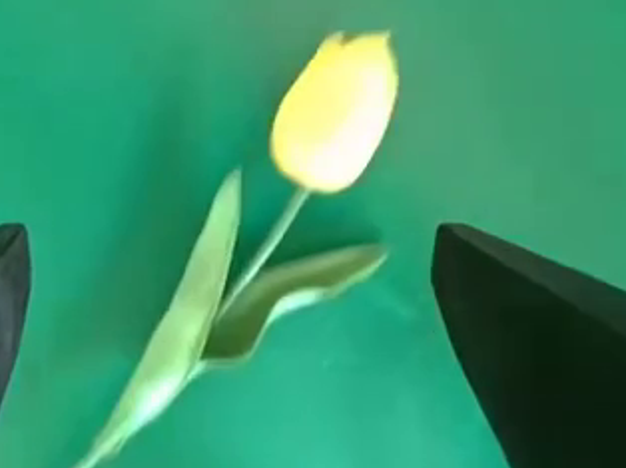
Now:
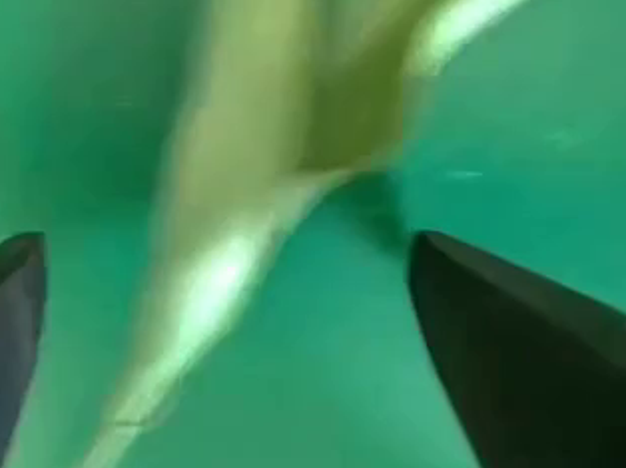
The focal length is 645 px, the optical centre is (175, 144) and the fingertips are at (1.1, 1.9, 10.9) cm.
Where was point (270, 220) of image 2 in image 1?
[184, 372]
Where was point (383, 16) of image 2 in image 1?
[255, 295]
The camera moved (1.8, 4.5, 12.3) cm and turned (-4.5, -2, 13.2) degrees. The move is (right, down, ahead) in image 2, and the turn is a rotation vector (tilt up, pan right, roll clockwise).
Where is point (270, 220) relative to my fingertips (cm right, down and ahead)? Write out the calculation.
Match in image 1: (184, 372)
Lens distortion: small
With the camera's turn undone = (184, 372) rotated by (4.5, 2, -13.2) degrees = (251, 307)
Shift in y = 307 - 220 = 87 px
Pixels from centre = 307 - 144 = 163 px
Depth = (focal length × move down - pixels from centre × move ahead) / shift = (645 × 4.5 - 163 × 12.3) / 87 = (2902.5 - 2004.9) / 87 = 897.6 / 87 = 10.3 cm
Right of the camera = (x - centre x) × depth / focal length = (270 - 175) × 10.3 / 645 = 1.5 cm
Down from the camera = (y - centre y) × depth / focal length = (220 - 144) × 10.3 / 645 = 1.2 cm
From the fingertips = (right, down, depth) - fingertips = (1.5, 1.2, 10.3) - (1.1, 1.9, 10.9) = (0.4, -0.7, -0.6) cm
Is that point where the fingertips would close? yes
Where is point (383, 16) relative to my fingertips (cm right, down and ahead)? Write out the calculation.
Match in image 1: (255, 295)
Lens distortion: small
With the camera's turn undone = (255, 295) rotated by (4.5, 2, -13.2) degrees = (303, 219)
Shift in y = 219 - 16 = 203 px
Pixels from centre = 219 - 144 = 75 px
Depth = (focal length × move down - pixels from centre × move ahead) / shift = (645 × 4.5 - 75 × 12.3) / 203 = (2902.5 - 922.5) / 203 = 1980 / 203 = 9.8 cm
Right of the camera = (x - centre x) × depth / focal length = (383 - 175) × 9.8 / 645 = 3.2 cm
Down from the camera = (y - centre y) × depth / focal length = (16 - 144) × 9.8 / 645 = -1.9 cm
From the fingertips = (right, down, depth) - fingertips = (3.2, -1.9, 9.8) - (1.1, 1.9, 10.9) = (2.1, -3.8, -1.1) cm
Is that point where the fingertips would close? no
